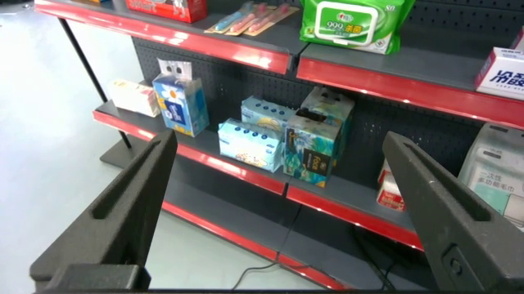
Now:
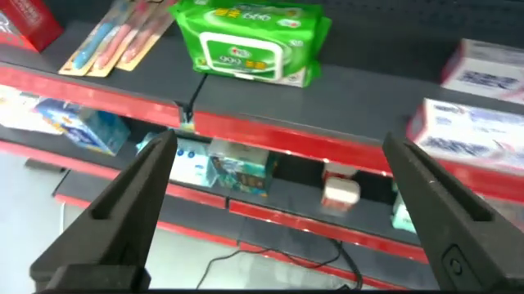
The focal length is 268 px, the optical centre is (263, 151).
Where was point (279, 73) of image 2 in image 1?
[370, 37]
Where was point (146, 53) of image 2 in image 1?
[264, 30]
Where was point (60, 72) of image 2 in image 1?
[204, 31]
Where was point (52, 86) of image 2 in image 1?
[195, 40]
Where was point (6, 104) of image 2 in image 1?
[124, 86]
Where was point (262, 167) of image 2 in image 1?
[331, 141]
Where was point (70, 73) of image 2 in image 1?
[212, 32]
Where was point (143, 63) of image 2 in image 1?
[262, 34]
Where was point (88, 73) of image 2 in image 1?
[225, 32]
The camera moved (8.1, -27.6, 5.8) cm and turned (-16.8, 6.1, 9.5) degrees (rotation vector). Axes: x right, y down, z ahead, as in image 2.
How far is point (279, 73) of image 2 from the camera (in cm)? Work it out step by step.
In image 1: (370, 37)
Lens distortion: small
With the camera's turn undone = (370, 37) rotated by (16.8, -6.1, -9.5) degrees = (326, -84)
Shift in y = -84 - 73 = -157 px
Pixels from centre = -84 - 151 = -235 px
Depth = (focal length · move down - pixels from centre · move ahead) / shift = (268 · (-27.6) - (-235) · 5.8) / (-157) = (-7396.8 - (-1363)) / (-157) = -6033.8 / (-157) = 38.4 cm
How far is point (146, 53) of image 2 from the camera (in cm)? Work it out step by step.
In image 1: (264, 30)
Lens distortion: small
With the camera's turn undone = (264, 30) rotated by (16.8, -6.1, -9.5) degrees = (200, -80)
Shift in y = -80 - 53 = -133 px
Pixels from centre = -80 - 151 = -231 px
Depth = (focal length · move down - pixels from centre · move ahead) / shift = (268 · (-27.6) - (-231) · 5.8) / (-133) = (-7396.8 - (-1339.8)) / (-133) = -6057 / (-133) = 45.5 cm
